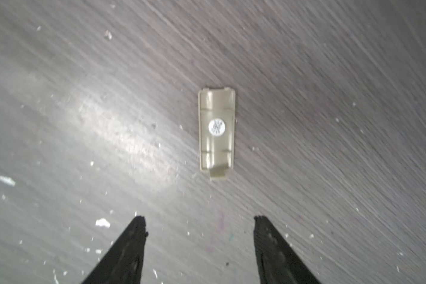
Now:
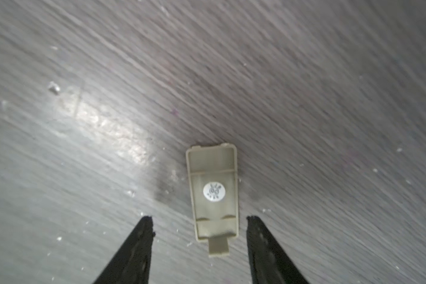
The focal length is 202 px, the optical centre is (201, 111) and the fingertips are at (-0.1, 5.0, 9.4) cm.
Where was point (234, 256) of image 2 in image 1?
[228, 190]
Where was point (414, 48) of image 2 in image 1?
[360, 25]
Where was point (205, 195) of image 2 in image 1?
[209, 130]
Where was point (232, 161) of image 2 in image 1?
[231, 103]
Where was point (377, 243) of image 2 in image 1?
[341, 185]
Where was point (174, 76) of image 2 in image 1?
[194, 34]
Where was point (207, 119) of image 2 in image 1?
[215, 68]
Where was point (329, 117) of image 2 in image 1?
[302, 73]
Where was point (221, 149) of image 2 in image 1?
[224, 92]
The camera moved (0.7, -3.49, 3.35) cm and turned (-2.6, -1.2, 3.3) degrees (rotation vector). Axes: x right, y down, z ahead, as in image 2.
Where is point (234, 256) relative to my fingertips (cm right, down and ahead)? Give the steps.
Same point in image 1: (228, 190)
Lens distortion: small
Corrected for the turn = (228, 190) rotated by (2.6, 1.2, -3.3) degrees = (236, 178)
Disparity in y = 178 − 256 = -78 px
Pixels from centre = 178 − 111 = 67 px
Depth = (focal length × move down − pixels from centre × move ahead) ÷ disparity = (202 × (-3.49) − 67 × 3.35) ÷ (-78) = (-704.98 − 224.45) ÷ (-78) = -929.43 ÷ (-78) = 11.9 cm
Right of the camera ≈ 1.9 cm
Down from the camera ≈ 8.1 cm
Offset = (right, down, depth) − fingertips = (1.9, 8.1, 11.9) − (-0.1, 5.0, 9.4) = (2.0, 3.1, 2.5) cm
Between the fingers? no
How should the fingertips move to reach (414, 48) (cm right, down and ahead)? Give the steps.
Same point in image 1: (360, 25)
Lens distortion: small
Corrected for the turn = (360, 25) rotated by (2.6, 1.2, -3.3) degrees = (365, 3)
Disparity in x = 365 − 414 = -49 px
Pixels from centre = 365 − 201 = 164 px
Depth = (focal length × move right − pixels from centre × move ahead) ÷ disparity = (202 × 0.7 − 164 × 3.35) ÷ (-49) = (141.4 − 549.4) ÷ (-49) = -408 ÷ (-49) = 8.3 cm
Right of the camera ≈ 8.8 cm
Down from the camera ≈ -2.4 cm
Offset = (right, down, depth) − fingertips = (8.8, -2.4, 8.3) − (-0.1, 5.0, 9.4) = (8.9, -7.4, -1.1) cm
Between the fingers? no
